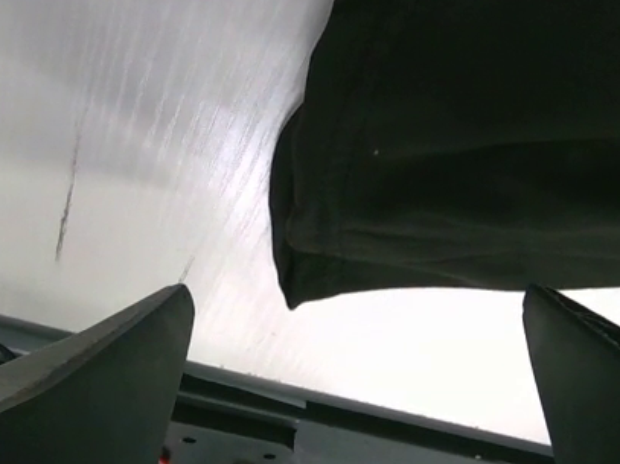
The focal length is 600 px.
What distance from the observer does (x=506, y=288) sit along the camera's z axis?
0.19 m

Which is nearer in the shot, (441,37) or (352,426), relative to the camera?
(441,37)

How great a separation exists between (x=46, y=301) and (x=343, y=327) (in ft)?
0.36

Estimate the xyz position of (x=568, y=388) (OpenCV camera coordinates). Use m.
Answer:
(0.051, 0.031, 0.113)

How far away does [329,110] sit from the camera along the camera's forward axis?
0.14m

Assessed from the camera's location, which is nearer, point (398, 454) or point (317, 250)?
point (317, 250)

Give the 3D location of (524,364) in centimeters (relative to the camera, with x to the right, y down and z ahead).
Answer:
(8.9, 5.5, 24.0)

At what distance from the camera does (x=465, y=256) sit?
174mm

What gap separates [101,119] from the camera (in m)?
0.16

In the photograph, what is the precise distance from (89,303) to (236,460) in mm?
135

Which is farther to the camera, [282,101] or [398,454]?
[398,454]

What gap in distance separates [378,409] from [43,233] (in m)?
0.17

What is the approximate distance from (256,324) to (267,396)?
0.06 metres

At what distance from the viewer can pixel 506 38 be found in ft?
0.41

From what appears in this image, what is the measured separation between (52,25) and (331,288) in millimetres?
106

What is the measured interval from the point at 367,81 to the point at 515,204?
0.168ft

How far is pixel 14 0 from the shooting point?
0.461 feet

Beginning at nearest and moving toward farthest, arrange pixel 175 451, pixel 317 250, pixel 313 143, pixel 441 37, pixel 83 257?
1. pixel 441 37
2. pixel 313 143
3. pixel 317 250
4. pixel 83 257
5. pixel 175 451

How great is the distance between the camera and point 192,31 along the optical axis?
142 millimetres

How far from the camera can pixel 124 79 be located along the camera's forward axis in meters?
0.15

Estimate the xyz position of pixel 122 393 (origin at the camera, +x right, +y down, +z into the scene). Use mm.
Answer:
(-34, 29, 111)

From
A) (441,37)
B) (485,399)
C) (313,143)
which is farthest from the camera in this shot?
(485,399)

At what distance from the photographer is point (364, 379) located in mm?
256
